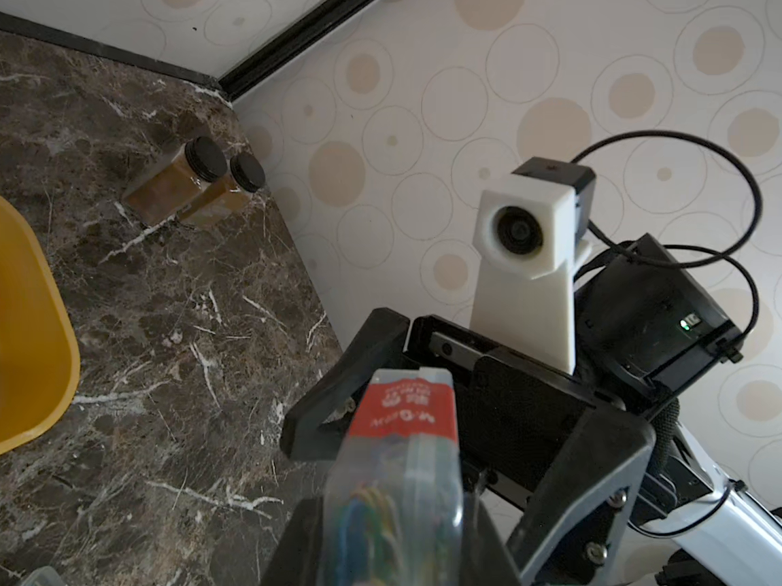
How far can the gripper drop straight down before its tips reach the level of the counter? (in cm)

I'd estimate 32 cm.

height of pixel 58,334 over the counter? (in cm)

It's 6 cm up.

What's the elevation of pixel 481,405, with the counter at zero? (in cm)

Its height is 31 cm.

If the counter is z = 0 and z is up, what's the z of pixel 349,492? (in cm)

Its height is 32 cm.

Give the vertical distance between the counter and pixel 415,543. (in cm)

It's 33 cm up.

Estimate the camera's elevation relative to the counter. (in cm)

The camera is at 37 cm.

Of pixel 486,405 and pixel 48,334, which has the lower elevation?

Pixel 48,334 is lower.

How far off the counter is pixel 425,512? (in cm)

Its height is 33 cm.

